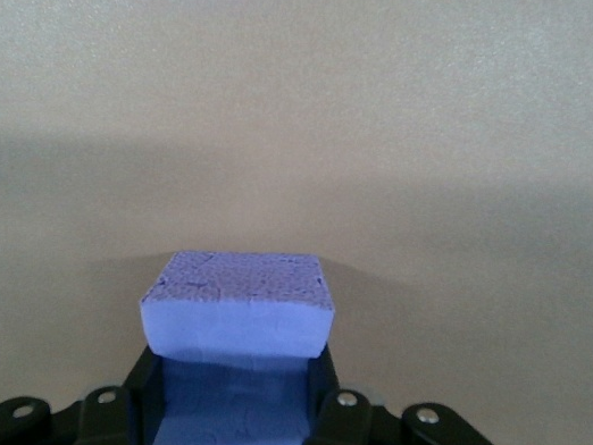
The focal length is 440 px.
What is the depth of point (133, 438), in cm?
9.9
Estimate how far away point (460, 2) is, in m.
0.165
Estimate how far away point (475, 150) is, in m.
0.177
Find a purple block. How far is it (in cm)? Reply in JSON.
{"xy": [220, 308], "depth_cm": 13.1}
